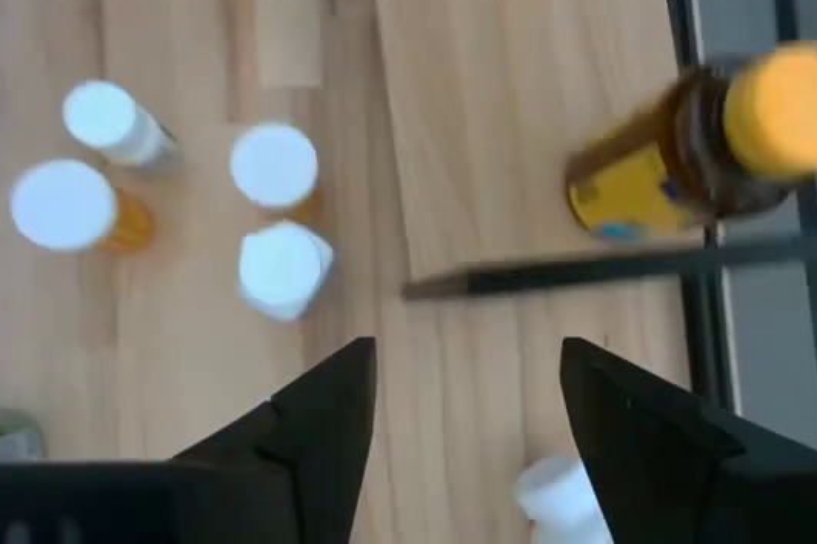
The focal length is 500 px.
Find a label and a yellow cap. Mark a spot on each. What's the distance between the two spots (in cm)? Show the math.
Label: pixel (623, 199), depth ≈ 25.7 cm
Yellow cap: pixel (791, 100), depth ≈ 18.5 cm
Gap in the image plane ≈ 4.4 cm
Depth gap = 25.7 - 18.5 = 7.2 cm
Straight-line distance = √(gap in the image plane² + depth gap²) = √(4.4² + 7.2²) = 8.4 cm
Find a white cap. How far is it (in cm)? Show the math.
Position in the image: (63, 197)
Opposite edges: (64, 159), (64, 251)
Span in the image = 251 - 159 = 92 px
Real span ≈ 4.6 cm
Depth = focal length · real span / span in the image = 500 · 4.6 / 92 = 25.0 cm
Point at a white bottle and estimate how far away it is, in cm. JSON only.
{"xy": [556, 495], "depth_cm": 28.9}
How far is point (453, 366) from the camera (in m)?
0.340
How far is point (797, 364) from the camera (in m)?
1.323
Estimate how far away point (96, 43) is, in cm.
31.4
